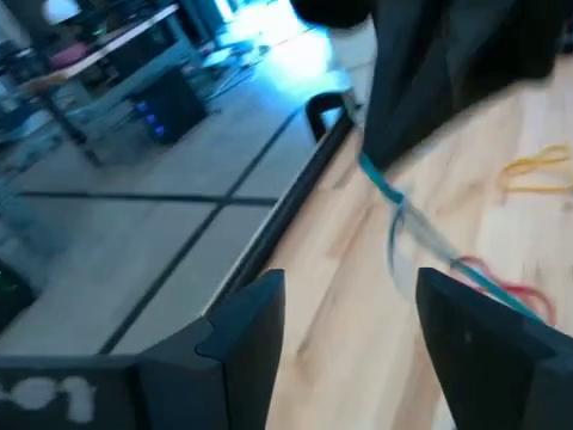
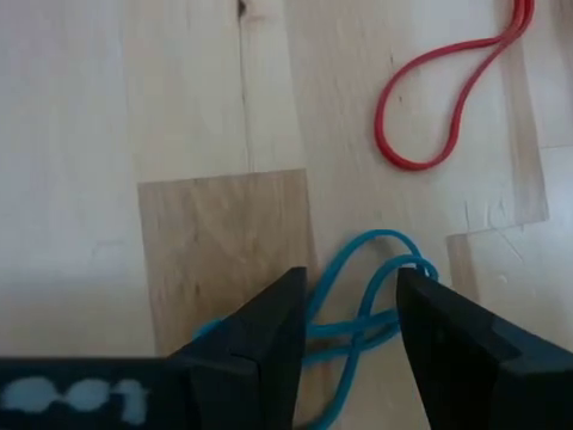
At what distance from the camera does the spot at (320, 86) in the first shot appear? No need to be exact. approx. 10 ft
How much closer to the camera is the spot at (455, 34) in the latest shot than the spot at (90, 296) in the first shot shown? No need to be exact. 7 ft
